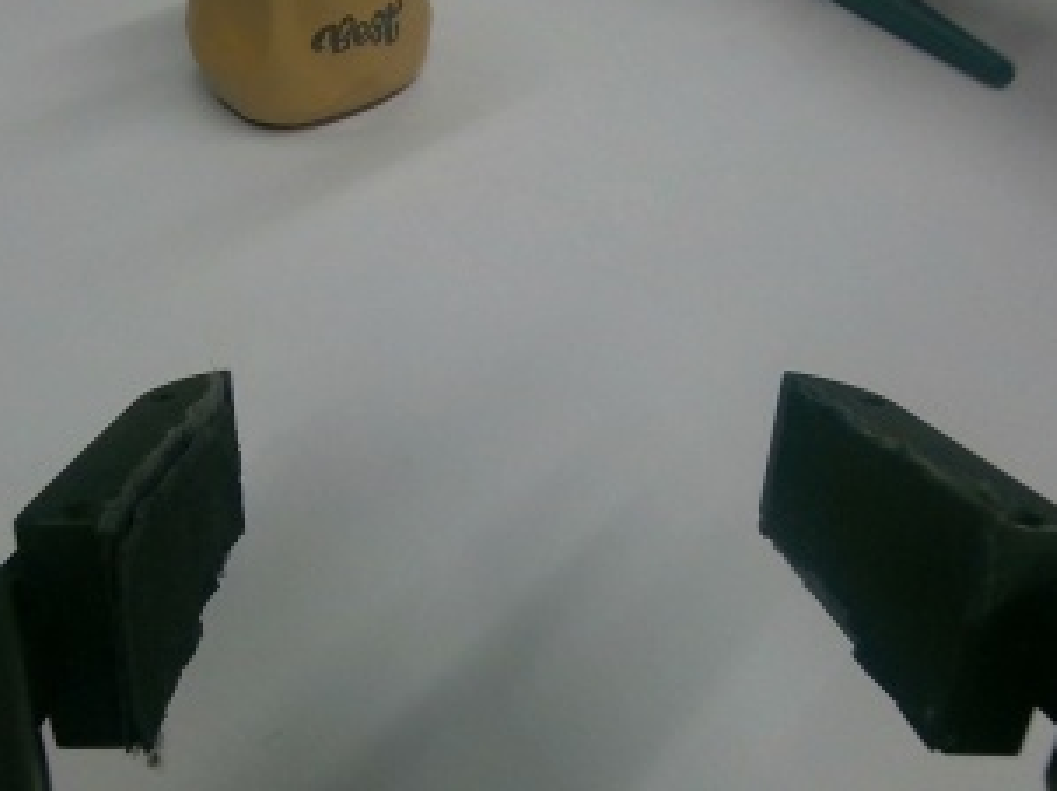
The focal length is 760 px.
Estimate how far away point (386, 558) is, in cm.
17.8
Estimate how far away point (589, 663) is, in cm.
16.8
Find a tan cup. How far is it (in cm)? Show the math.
Position in the image: (309, 29)
Opposite edges: (190, 40), (428, 40)
Size in pixels = 428 - 190 = 238 px
Actual size ~ 8.1 cm
Distance = focal length * actual size / size in pixels = 760 * 8.1 / 238 = 25.9 cm
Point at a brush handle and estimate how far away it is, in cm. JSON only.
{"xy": [901, 22], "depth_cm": 32.9}
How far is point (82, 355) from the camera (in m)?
0.21
